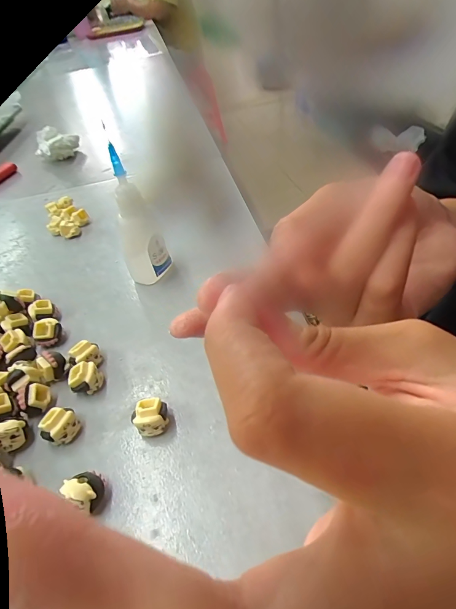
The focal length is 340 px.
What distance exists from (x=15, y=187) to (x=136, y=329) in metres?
0.327

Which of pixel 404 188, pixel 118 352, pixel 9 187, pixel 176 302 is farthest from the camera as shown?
pixel 9 187

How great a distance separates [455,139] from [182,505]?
1.102 ft

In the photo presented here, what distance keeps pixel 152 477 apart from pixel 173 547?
1.12 inches

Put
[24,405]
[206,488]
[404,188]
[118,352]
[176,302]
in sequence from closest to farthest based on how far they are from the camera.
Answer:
[404,188] → [206,488] → [24,405] → [118,352] → [176,302]

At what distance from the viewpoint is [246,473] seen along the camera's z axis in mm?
148

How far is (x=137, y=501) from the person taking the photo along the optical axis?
0.145 meters

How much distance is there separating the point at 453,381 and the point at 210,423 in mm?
110

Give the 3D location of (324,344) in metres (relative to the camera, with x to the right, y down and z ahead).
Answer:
(0.027, 0.011, 0.095)

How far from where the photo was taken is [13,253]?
302 millimetres

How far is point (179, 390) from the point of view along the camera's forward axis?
181mm

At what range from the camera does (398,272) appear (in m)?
0.127

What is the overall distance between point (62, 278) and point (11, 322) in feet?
0.198

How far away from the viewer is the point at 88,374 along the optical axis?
0.590 ft

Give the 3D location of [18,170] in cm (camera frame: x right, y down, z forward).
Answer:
(-27.8, -17.8, 45.6)

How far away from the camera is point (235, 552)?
0.128 metres

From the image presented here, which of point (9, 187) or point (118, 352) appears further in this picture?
point (9, 187)

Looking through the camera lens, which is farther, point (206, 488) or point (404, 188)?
point (206, 488)

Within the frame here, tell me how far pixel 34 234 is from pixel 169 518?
0.289 meters

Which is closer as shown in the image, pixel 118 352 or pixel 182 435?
pixel 182 435

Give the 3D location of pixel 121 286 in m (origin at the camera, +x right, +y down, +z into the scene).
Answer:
(-0.077, -0.013, 0.249)

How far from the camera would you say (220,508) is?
0.139 m

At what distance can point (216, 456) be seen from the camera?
154mm
